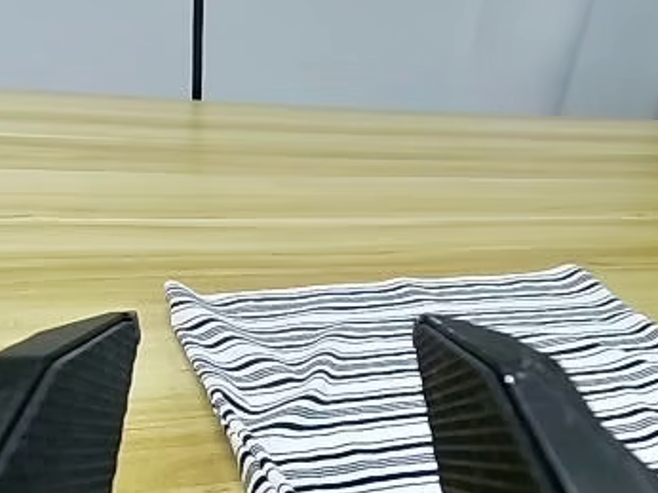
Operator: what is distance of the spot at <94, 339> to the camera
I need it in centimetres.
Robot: Around 8.0 centimetres.
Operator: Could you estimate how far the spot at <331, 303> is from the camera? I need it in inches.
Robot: Around 13.9 inches.
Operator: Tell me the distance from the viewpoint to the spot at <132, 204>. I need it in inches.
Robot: It's 18.2 inches away.
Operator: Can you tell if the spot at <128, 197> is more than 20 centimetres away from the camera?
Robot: yes
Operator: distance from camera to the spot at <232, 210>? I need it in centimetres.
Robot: Maybe 47.9 centimetres.
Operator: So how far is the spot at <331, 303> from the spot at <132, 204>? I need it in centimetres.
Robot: approx 20.7 centimetres
